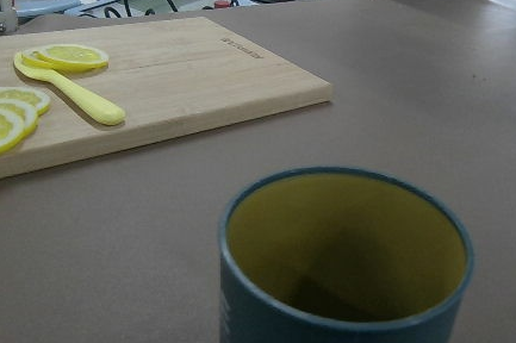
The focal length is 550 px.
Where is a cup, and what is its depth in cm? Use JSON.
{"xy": [346, 263], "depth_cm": 22.1}
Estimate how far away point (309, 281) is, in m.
0.224
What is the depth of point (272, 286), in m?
0.215
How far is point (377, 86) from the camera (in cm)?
56.7
